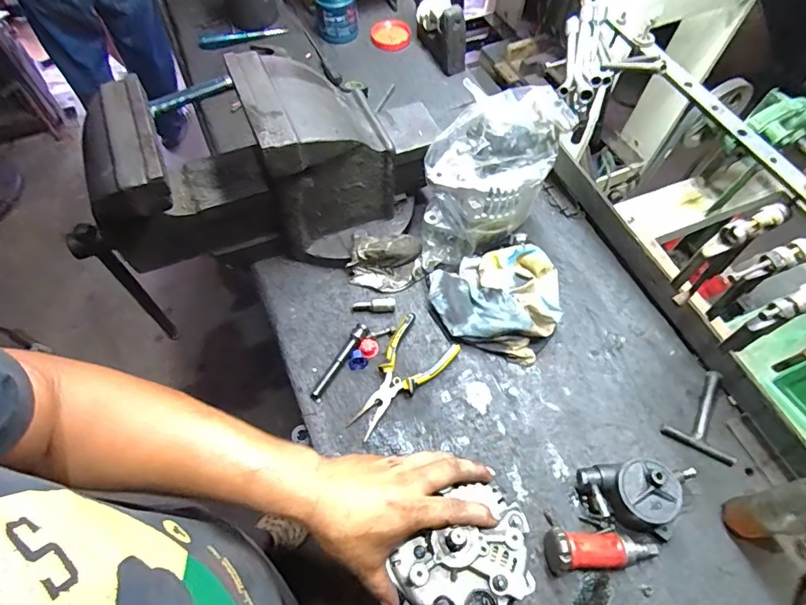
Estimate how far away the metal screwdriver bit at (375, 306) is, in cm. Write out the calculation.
Edge pixels: (352, 305), (395, 305)
True size parallel to the image plane ≈ 6.9 cm
Size in the image = 395 - 352 = 43 px
Focal length ≈ 480 px
Depth = focal length × true size / size in the image = 480 × 6.9 / 43 = 77.0 cm
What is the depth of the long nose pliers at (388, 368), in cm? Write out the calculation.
Edge pixels: (460, 345), (363, 442)
True size parallel to the image plane ≈ 20.2 cm
Size in the image = √((460 - 363)² + (442 - 345)²) = 137 px
Depth = focal length × true size / size in the image = 480 × 20.2 / 137 = 70.8 cm
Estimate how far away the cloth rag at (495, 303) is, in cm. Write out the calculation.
Edge pixels: (429, 301), (560, 302)
True size parallel to the image plane ≈ 20.8 cm
Size in the image = √((560 - 429)² + (302 - 301)²) = 131 px
Depth = focal length × true size / size in the image = 480 × 20.8 / 131 = 76.2 cm
